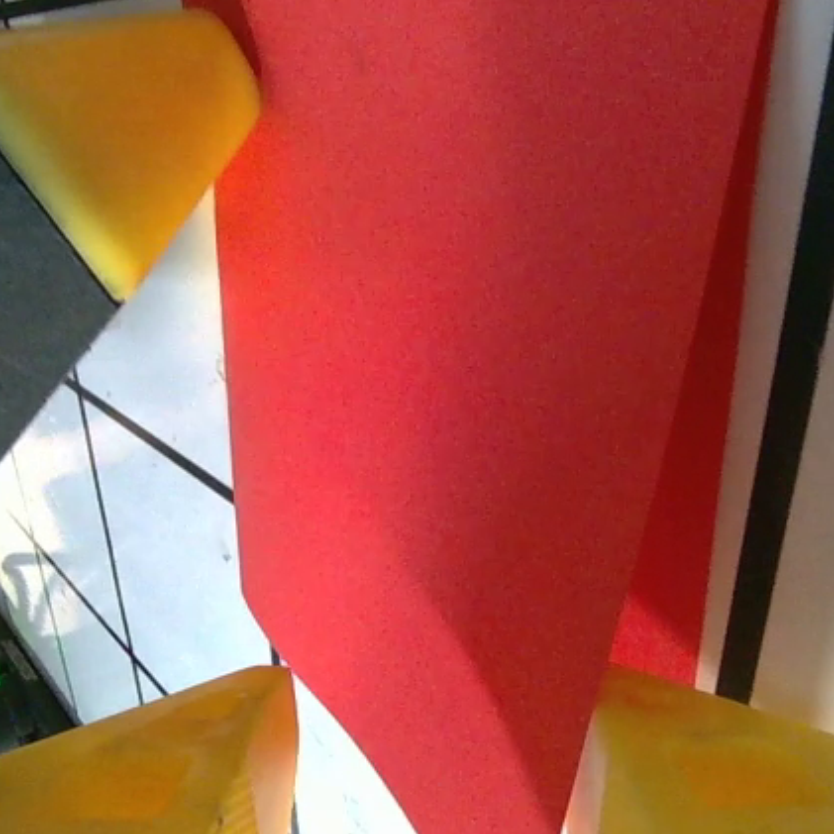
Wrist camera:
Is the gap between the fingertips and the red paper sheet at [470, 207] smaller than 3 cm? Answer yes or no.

no

